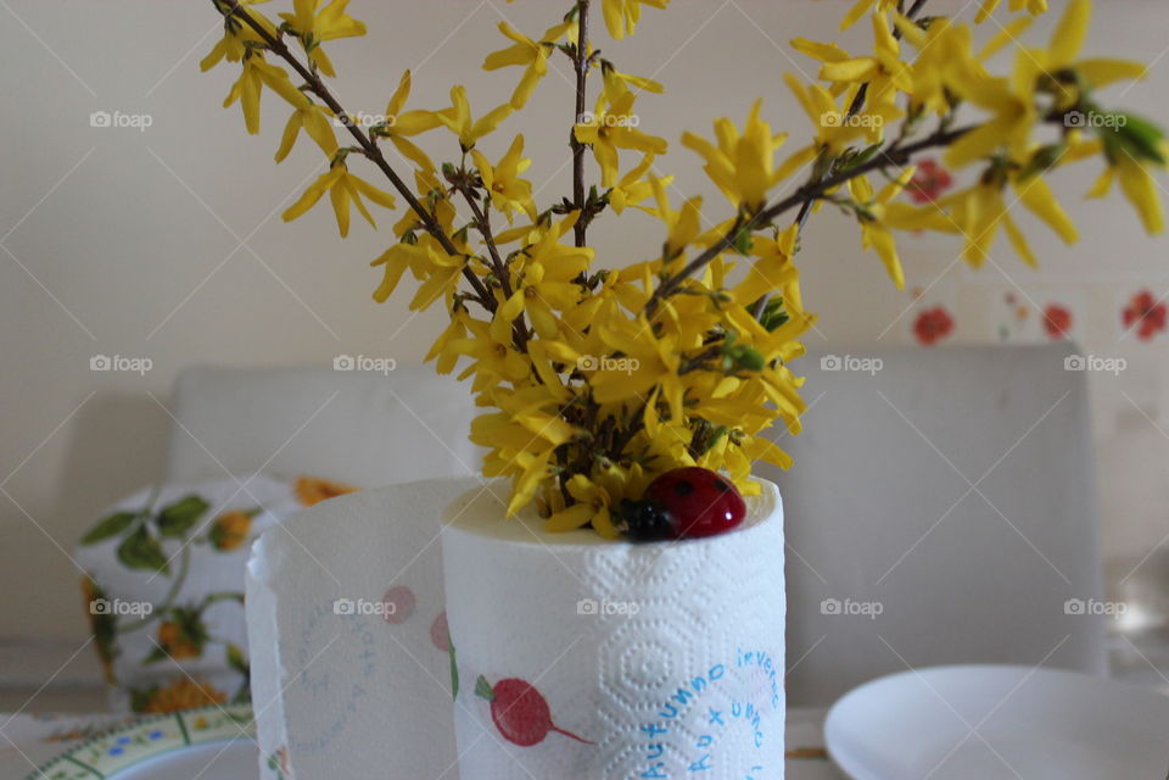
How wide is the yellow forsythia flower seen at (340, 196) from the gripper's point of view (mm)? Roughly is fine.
31 millimeters
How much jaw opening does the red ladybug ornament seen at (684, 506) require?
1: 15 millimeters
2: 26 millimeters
2
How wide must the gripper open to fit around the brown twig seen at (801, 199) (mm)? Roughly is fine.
4 millimeters
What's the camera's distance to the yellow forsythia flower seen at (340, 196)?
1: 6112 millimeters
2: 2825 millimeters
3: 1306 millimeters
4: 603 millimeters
4
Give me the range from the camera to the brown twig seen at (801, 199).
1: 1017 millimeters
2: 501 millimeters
2
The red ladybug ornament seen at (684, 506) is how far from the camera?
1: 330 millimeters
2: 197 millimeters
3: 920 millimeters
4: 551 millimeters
4
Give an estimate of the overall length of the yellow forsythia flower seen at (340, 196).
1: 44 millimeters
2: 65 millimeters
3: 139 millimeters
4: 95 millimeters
1
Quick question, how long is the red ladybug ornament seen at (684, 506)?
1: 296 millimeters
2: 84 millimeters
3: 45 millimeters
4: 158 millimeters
3
